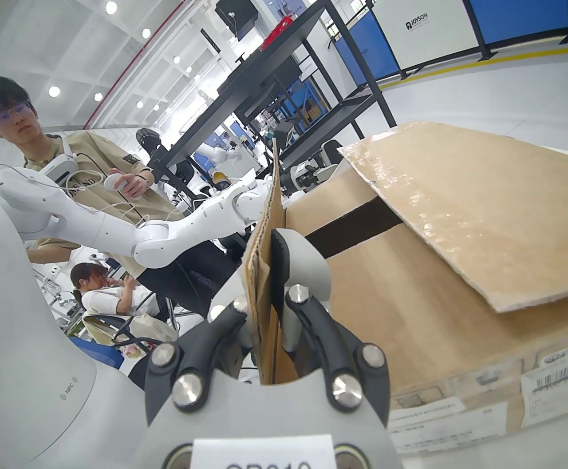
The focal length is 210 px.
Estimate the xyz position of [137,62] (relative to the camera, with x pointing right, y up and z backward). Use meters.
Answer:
(-2.925, 3.625, -4.203)

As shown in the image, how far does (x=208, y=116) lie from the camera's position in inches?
27.50

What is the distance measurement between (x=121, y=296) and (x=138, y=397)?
0.945 meters

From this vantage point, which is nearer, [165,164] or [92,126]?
[165,164]

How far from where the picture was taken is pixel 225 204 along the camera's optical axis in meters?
0.536

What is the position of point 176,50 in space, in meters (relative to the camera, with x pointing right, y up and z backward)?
(-2.175, 3.993, -4.363)

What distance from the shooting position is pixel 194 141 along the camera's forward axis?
82.6 cm

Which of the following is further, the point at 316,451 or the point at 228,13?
the point at 228,13

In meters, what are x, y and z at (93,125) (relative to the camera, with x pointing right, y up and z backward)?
(-4.151, 2.479, -4.608)

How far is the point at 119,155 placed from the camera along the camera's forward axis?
829 mm

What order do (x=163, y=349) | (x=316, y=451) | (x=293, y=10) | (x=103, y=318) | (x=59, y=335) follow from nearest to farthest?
1. (x=316, y=451)
2. (x=163, y=349)
3. (x=59, y=335)
4. (x=103, y=318)
5. (x=293, y=10)

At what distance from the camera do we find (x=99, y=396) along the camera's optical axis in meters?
0.355

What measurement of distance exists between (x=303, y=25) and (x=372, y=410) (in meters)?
0.912

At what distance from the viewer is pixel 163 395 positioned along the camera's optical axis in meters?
0.061

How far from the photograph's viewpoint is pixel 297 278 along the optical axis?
101 millimetres

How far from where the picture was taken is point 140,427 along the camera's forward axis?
38.0cm

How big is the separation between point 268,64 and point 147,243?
2.294 ft

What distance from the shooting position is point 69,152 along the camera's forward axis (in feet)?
2.410

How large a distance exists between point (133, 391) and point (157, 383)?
19.82 inches

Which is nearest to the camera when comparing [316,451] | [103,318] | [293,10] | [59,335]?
[316,451]

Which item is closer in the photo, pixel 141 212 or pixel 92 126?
pixel 141 212

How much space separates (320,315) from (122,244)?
0.581m

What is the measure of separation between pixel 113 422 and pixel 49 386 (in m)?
0.126
